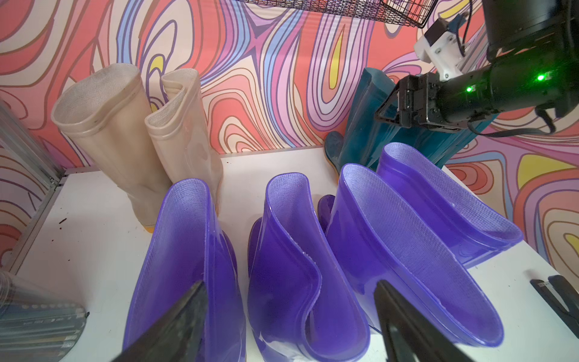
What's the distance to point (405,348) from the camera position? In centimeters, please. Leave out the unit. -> 7.7
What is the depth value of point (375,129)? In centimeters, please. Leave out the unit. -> 41.4
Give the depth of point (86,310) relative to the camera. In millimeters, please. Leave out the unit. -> 331
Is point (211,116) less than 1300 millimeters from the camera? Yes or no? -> yes
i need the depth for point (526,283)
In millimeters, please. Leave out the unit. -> 461
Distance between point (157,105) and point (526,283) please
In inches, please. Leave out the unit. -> 37.4
